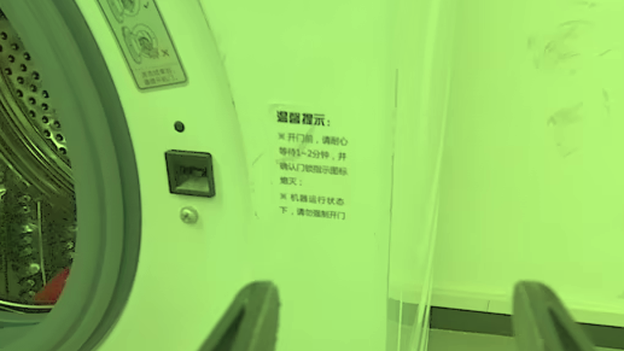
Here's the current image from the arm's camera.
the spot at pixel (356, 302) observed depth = 277 millimetres
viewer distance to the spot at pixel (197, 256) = 315 millimetres
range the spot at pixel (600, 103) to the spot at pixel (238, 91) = 660 millimetres
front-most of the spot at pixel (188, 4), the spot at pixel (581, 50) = The spot at pixel (188, 4)
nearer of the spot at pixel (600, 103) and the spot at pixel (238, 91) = The spot at pixel (238, 91)
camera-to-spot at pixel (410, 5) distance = 251 millimetres
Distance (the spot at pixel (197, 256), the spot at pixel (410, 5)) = 162 millimetres
